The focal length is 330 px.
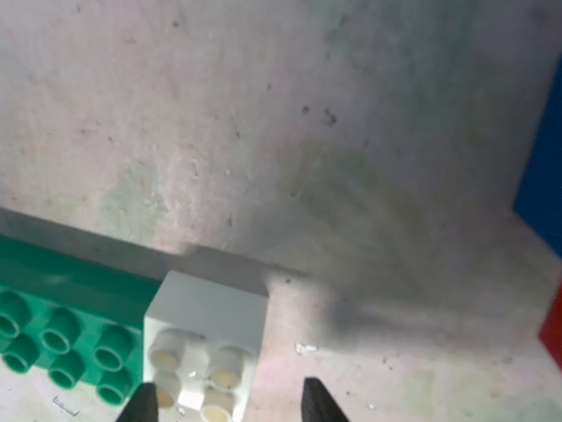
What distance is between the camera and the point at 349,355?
0.111 m

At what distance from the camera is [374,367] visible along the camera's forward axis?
11.2 centimetres

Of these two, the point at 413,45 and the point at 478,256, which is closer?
the point at 413,45

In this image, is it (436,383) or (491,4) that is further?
(436,383)

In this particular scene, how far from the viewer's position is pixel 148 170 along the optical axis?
8.6 centimetres

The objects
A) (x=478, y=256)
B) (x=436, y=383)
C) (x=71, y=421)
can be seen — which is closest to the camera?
(x=478, y=256)

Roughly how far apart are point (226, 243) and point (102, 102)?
0.160ft

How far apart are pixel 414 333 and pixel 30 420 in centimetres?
18.5

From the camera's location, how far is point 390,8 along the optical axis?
0.067 metres

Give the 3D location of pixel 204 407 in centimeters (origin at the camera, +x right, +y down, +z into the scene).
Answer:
(-2.0, 4.7, 8.5)

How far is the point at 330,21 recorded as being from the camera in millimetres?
69

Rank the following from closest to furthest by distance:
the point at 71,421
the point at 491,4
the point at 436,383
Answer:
1. the point at 491,4
2. the point at 436,383
3. the point at 71,421

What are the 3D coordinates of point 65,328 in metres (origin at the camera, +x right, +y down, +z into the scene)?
(-0.061, 0.031, 0.087)

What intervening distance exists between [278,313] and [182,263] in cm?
3.3

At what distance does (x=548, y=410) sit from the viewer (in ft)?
0.372

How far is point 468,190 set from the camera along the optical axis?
8.4 centimetres

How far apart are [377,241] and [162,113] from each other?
0.062 metres

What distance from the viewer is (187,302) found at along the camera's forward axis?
9.2 cm

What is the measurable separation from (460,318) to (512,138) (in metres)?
0.046

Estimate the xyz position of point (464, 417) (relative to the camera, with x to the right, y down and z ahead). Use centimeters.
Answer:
(5.5, 5.9, 11.9)

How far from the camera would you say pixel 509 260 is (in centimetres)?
9.1
